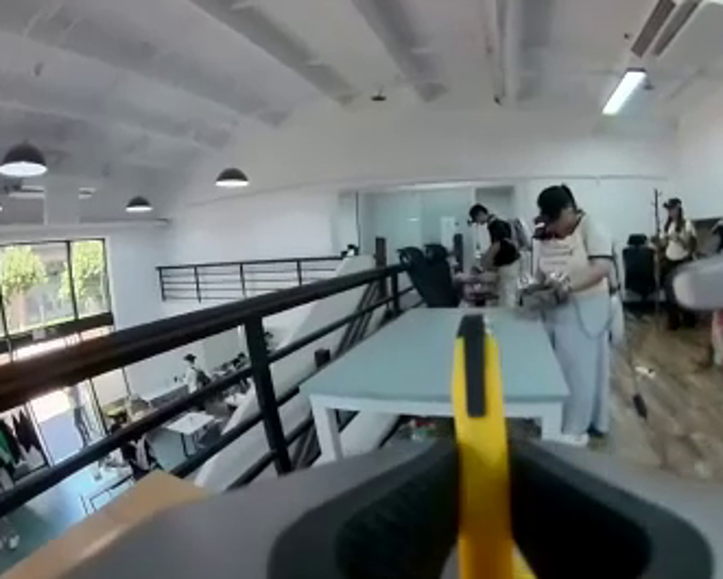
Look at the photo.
<question>Which of the surface at [721, 280] and the surface at [186, 287] is at the front, depth-wise?</question>
<answer>the surface at [721, 280]</answer>
<question>Depth reading at the surface at [645, 326]?</question>
<answer>3.09 m</answer>
<question>is the surface at [374, 208] further away than 3.4 m from cam</question>
<answer>yep</answer>
<question>What depth would a depth sensor at the camera report for the surface at [446, 175]?</question>
<answer>5.03 m</answer>
<question>Find the distance between the surface at [641, 252] and the camera.</question>
<answer>3.69 m</answer>
<question>Given 4 m, is the surface at [226, 140] nearer the camera than that?</question>
<answer>nope</answer>
